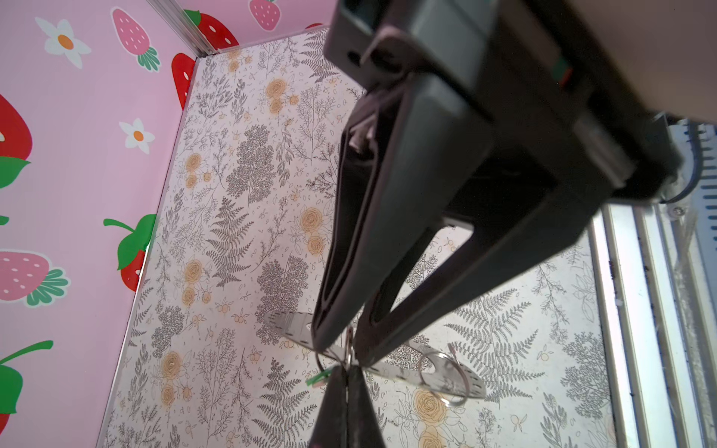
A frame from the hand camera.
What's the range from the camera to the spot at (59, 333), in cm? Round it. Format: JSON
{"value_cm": 40}

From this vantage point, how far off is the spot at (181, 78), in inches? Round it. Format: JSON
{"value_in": 23}

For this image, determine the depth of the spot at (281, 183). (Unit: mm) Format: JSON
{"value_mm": 445}

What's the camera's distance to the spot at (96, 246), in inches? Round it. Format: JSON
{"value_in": 17}

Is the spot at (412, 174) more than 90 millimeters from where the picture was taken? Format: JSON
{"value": false}

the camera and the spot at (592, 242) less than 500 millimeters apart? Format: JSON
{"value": true}

